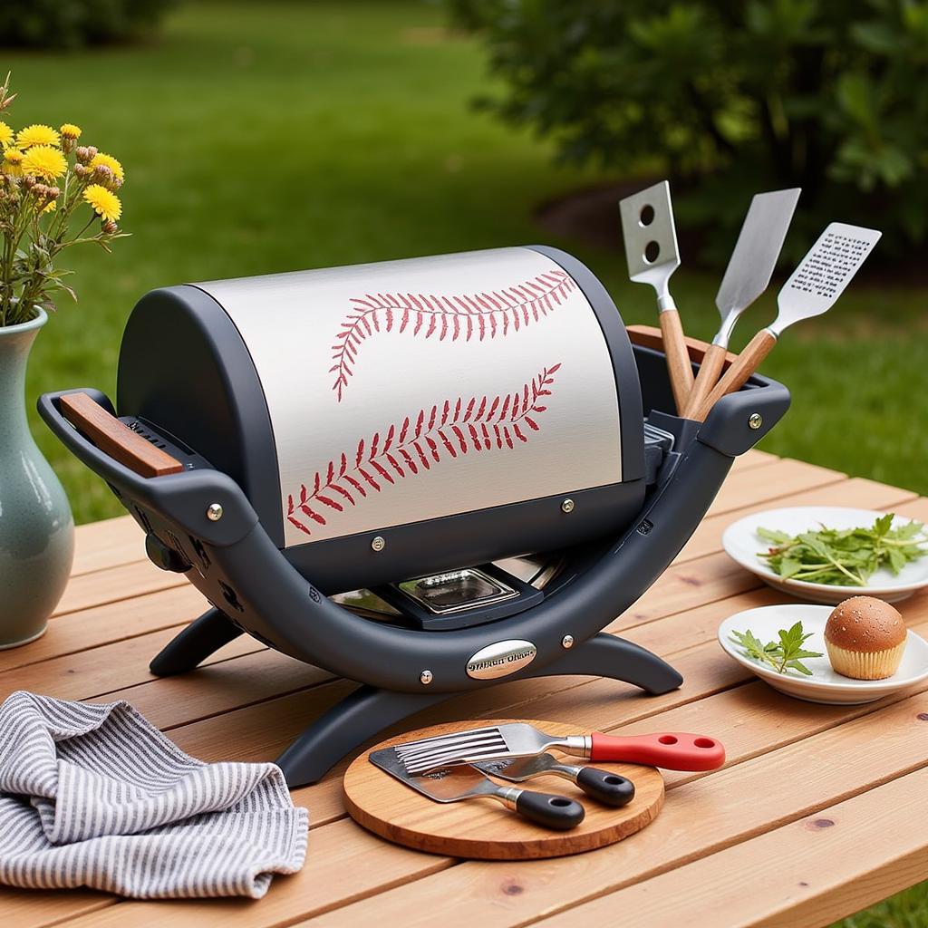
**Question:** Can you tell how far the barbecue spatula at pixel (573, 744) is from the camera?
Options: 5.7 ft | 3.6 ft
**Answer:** 5.7 ft

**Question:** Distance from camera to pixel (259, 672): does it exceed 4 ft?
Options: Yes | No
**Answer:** Yes

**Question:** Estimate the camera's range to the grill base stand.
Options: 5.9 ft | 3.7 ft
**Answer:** 5.9 ft

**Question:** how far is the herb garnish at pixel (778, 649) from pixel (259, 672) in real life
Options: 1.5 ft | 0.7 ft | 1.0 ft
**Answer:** 1.5 ft

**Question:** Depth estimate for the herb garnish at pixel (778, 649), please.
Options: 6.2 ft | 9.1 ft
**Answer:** 6.2 ft

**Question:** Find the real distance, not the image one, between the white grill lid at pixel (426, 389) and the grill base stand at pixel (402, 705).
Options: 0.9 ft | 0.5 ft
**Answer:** 0.9 ft

